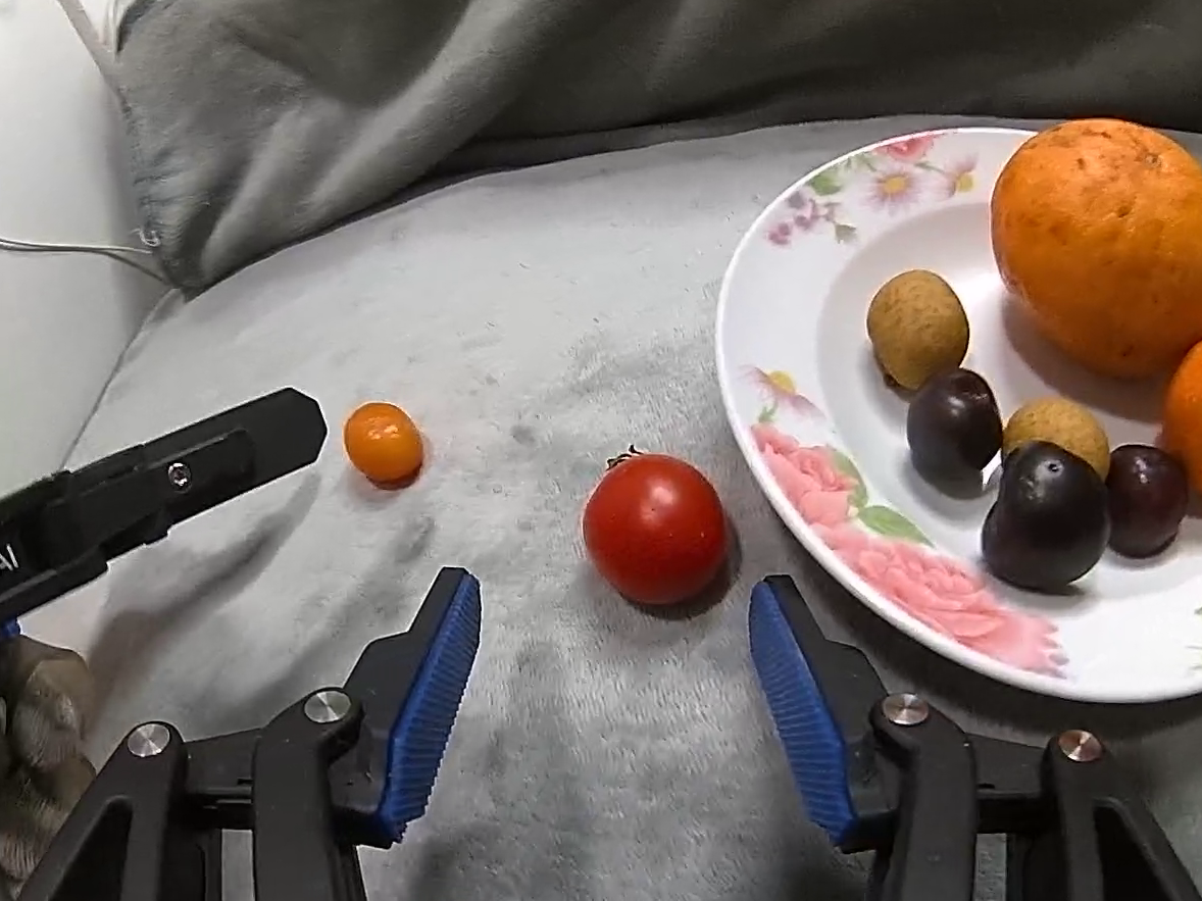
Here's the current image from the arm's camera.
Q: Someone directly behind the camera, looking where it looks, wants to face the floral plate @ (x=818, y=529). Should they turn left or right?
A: Right
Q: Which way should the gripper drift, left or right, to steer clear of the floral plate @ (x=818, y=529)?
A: Left
